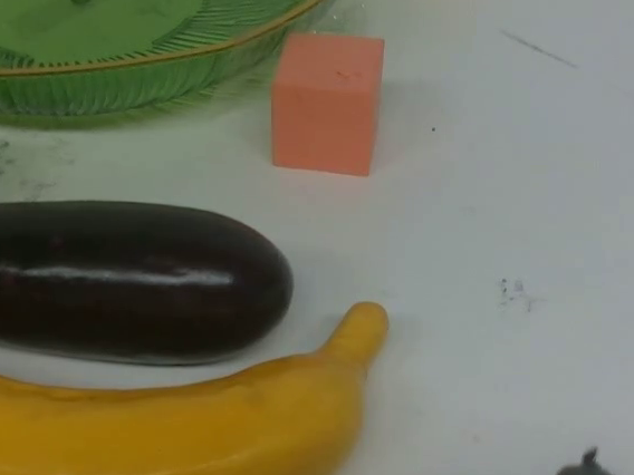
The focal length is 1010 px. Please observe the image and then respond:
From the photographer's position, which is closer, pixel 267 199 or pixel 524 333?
pixel 524 333

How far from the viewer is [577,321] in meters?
0.31

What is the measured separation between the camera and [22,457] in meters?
0.23

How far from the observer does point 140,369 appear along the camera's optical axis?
11.29 inches

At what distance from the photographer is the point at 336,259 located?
0.33m

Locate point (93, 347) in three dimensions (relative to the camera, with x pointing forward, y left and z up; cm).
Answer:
(27.9, 6.2, -3.1)

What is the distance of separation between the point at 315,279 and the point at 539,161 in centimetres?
10.4

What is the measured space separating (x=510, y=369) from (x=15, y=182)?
18.1 cm

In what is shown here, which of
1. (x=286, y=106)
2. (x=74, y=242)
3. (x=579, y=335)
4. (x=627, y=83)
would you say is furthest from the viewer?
(x=627, y=83)

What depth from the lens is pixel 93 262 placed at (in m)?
0.27

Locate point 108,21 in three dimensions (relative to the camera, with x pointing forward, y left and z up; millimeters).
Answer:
(439, 89, 92)

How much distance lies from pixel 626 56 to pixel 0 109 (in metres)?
0.25

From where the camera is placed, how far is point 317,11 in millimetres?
391

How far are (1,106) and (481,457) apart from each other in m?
0.21

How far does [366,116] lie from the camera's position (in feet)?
1.12

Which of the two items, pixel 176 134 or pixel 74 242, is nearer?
pixel 74 242

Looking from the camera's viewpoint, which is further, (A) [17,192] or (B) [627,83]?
(B) [627,83]

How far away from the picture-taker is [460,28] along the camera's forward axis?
1.438 ft

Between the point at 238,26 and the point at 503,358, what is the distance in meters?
0.20

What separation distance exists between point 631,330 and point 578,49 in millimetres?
161

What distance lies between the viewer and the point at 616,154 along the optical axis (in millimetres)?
374

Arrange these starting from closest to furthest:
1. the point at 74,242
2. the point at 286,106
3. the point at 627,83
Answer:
1. the point at 74,242
2. the point at 286,106
3. the point at 627,83

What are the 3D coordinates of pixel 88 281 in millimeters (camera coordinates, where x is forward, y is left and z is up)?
(269, 61, -12)
